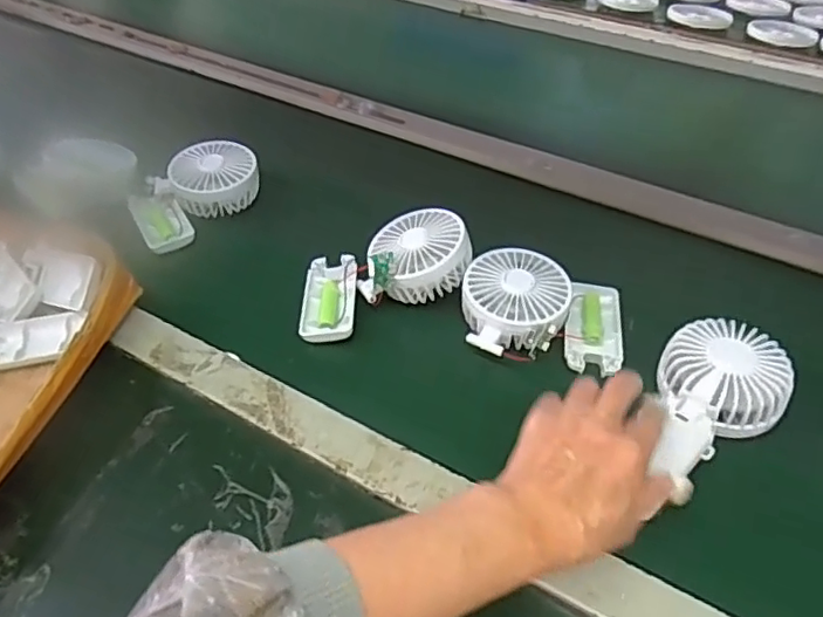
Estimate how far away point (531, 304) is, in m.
0.53
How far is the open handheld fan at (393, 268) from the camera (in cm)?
57.5
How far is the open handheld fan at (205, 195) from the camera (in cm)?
66.6
